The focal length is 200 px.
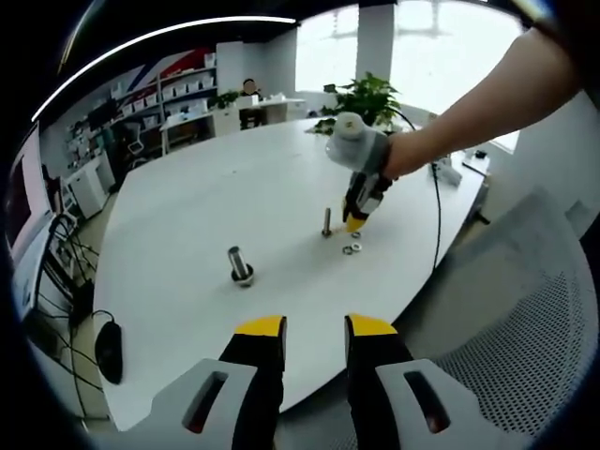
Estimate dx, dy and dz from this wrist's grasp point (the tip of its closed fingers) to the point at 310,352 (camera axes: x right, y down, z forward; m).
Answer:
(0.002, 0.105, 0.089)

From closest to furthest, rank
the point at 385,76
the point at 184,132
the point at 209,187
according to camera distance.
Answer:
the point at 209,187, the point at 385,76, the point at 184,132

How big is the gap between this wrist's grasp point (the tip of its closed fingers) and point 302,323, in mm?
143

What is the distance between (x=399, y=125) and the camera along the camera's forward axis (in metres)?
0.95

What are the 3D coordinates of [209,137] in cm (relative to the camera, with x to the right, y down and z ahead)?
(-175.7, -157.4, 283.3)

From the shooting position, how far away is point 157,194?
19.59 inches

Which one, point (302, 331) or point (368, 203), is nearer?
point (302, 331)

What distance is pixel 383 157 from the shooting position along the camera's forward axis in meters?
0.24

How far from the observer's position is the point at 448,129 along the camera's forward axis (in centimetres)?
18.9

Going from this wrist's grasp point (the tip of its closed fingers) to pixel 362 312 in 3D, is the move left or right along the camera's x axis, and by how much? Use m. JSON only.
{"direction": "right", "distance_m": 0.075}

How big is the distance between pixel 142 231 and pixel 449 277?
0.69 meters

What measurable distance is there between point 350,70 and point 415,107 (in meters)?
1.33

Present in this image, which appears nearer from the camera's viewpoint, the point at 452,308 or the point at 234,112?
the point at 452,308

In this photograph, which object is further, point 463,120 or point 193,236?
point 193,236

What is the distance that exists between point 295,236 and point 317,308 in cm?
15.0

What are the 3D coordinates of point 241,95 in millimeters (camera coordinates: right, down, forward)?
(-1266, -2413, 2829)

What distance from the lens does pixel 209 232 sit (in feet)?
1.22

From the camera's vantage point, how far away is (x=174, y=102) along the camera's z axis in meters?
3.21

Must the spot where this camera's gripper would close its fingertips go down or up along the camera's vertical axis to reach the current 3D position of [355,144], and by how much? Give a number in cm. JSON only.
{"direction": "up", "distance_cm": 15.6}

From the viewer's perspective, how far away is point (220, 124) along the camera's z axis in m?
2.37

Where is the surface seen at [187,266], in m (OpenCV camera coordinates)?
(-0.225, 0.069, 0.303)

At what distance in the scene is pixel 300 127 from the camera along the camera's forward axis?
105.5cm

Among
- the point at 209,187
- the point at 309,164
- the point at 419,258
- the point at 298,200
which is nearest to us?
the point at 419,258

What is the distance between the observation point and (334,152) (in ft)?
0.82

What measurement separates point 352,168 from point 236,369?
255mm

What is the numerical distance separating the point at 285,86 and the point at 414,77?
2926 millimetres

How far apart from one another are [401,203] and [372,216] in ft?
0.36
